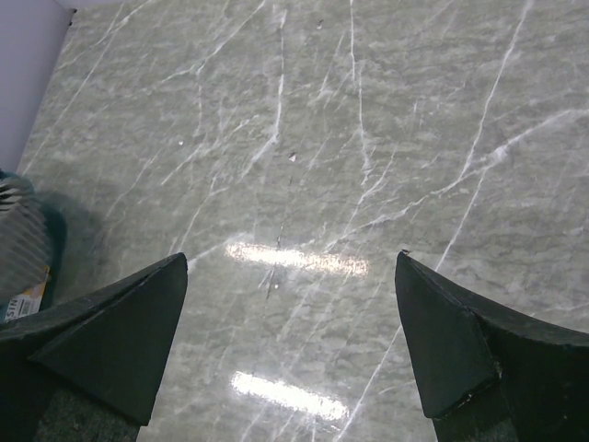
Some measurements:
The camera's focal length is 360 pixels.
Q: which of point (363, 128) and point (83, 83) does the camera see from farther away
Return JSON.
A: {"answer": "point (83, 83)"}
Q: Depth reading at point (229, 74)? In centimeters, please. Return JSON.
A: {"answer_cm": 52.3}
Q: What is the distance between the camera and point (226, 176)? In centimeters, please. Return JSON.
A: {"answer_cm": 47.9}
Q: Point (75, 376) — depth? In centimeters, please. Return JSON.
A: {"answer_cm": 7.8}
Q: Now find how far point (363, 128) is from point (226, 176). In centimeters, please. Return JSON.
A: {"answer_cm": 18.6}
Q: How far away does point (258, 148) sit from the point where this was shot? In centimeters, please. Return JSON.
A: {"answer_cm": 47.4}
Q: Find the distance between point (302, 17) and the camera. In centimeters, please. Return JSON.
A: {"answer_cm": 50.9}
